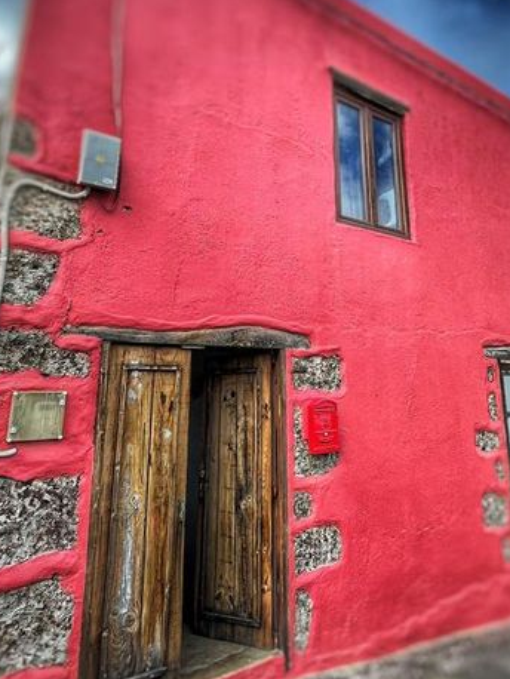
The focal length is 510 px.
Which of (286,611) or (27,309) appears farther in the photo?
(286,611)

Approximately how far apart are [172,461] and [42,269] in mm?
1312

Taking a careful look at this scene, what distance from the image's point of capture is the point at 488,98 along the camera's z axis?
4727mm

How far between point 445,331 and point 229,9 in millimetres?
2982

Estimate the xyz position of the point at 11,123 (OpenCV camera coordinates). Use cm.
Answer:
(-129, -118, 285)

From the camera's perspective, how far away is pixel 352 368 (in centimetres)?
370

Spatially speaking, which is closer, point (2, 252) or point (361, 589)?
point (2, 252)

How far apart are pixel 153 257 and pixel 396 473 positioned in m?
2.29

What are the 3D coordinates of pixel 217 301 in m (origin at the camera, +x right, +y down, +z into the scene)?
(-0.22, -0.26, 3.27)

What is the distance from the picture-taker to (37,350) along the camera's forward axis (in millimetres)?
2828

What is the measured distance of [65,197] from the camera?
293 cm

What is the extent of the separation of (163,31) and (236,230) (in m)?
1.37

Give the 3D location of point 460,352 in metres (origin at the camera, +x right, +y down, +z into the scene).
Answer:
(1.75, 0.10, 4.19)

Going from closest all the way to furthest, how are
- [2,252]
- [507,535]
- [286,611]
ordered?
[2,252]
[286,611]
[507,535]

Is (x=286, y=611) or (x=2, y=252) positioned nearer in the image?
(x=2, y=252)

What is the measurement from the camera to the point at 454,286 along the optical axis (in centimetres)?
426

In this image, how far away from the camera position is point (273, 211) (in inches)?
139

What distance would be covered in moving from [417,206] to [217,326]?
2174 mm

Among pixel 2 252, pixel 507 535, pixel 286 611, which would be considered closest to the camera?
pixel 2 252

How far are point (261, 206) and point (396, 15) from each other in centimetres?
232

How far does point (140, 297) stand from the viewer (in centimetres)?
306

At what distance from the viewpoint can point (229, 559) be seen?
3758mm

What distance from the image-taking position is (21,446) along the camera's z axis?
109 inches
